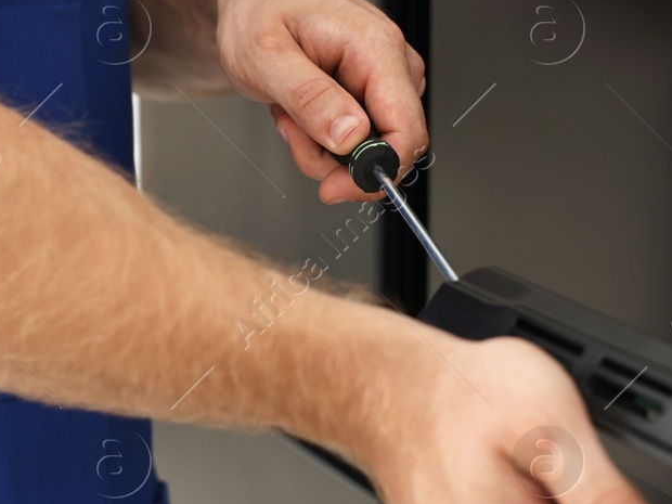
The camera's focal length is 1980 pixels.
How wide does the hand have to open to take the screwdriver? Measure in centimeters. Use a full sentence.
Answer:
A gripper closing on the screwdriver needs an opening of about 2.2 cm.
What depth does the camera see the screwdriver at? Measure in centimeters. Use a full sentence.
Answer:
The distance between the camera and the screwdriver comes out to 99.1 cm.
